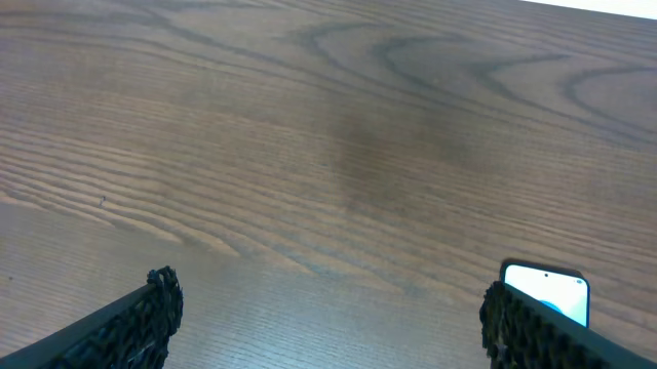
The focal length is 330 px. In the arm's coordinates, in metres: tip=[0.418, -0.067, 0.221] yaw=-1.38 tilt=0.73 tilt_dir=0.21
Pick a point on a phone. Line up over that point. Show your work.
Phone: at (555, 285)
Where the gripper would land: (333, 286)
Offset right in the picture ≈ 0.200 m
Offset up in the picture ≈ 0.001 m
Picture right, in the arm's axes = (cos(yaw), sin(yaw)) = (cos(-1.38), sin(-1.38)) = (0.190, -0.982)
Picture up, in the arm's axes = (-sin(yaw), cos(yaw)) = (0.982, 0.190)
Move = offset right * picture right + offset up * picture up = 0.200 * (0.190, -0.982) + 0.001 * (0.982, 0.190) = (0.039, -0.196) m
Target = tip + move = (0.418, -0.067) + (0.039, -0.196) = (0.457, -0.263) m
Distance to move = sqrt(0.039^2 + (-0.196)^2) = 0.200 m
Lined up before the move (within 0.02 m)? 0.200 >= 0.02, so no
